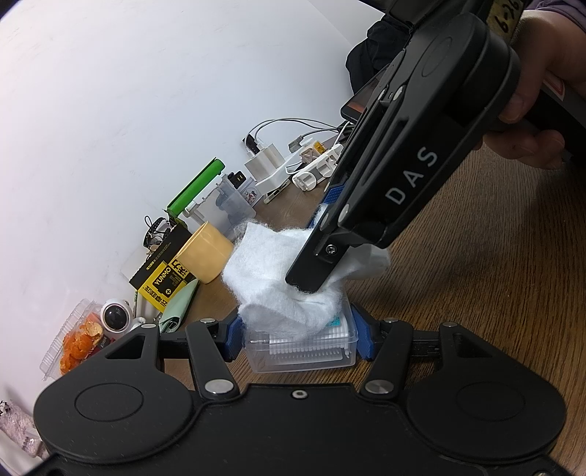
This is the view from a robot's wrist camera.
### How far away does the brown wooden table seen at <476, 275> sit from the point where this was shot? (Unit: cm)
12.6 centimetres

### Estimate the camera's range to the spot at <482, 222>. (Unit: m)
0.146 metres

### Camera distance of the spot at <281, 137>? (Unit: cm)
85.5 centimetres

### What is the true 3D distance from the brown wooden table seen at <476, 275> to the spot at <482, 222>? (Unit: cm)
4.2 centimetres

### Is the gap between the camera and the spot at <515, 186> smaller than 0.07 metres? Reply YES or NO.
NO

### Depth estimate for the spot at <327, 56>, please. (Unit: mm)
961 millimetres

